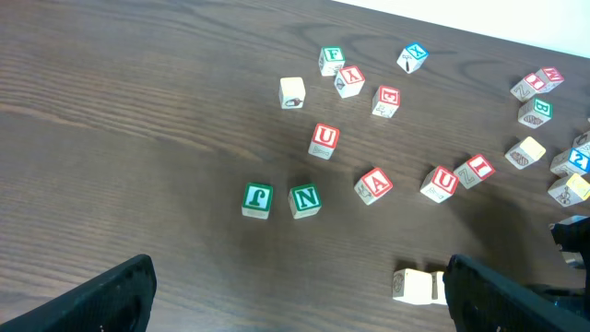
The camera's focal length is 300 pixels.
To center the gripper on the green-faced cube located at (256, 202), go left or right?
Left.
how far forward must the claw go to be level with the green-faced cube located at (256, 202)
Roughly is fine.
21 centimeters.
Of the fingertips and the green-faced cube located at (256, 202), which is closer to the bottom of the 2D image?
The fingertips.
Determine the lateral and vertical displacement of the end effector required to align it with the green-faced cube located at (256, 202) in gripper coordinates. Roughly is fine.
Left 4 centimeters / down 11 centimeters.
